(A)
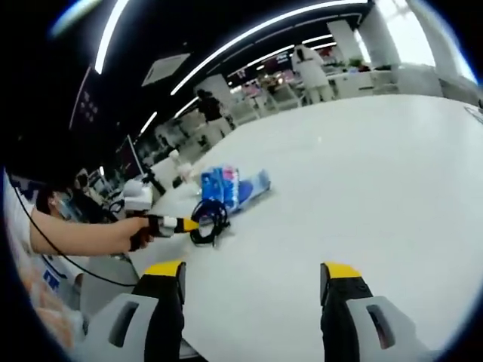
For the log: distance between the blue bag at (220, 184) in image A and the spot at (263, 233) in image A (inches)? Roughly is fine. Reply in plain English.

Straight-line distance, the blue bag at (220, 184) in image A to the spot at (263, 233) in image A: 7 in.

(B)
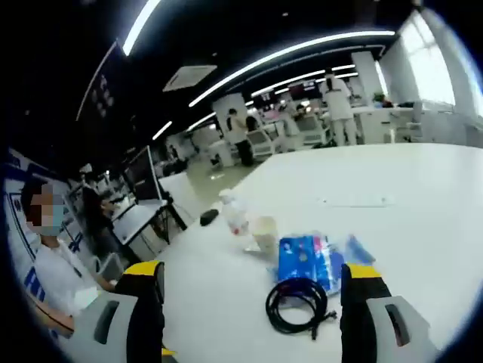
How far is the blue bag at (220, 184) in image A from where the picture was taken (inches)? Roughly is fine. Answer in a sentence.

As far as I can tell, the blue bag at (220, 184) in image A is 16 in from the camera.

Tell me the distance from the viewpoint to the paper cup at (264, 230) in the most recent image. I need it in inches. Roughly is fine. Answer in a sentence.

Relative to the camera, the paper cup at (264, 230) in the most recent image sits at a depth of 14 in.

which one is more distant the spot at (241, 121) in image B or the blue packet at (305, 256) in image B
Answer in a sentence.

Ranking the spot at (241, 121) in image B and the blue packet at (305, 256) in image B by depth, the farther comes out as the spot at (241, 121) in image B.

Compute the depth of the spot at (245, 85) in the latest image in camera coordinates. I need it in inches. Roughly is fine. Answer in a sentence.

The spot at (245, 85) in the latest image lies at roughly 187 in from the camera.

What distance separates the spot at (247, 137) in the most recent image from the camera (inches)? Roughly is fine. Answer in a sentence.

The z-distance from the camera to the spot at (247, 137) in the most recent image is 112 in.

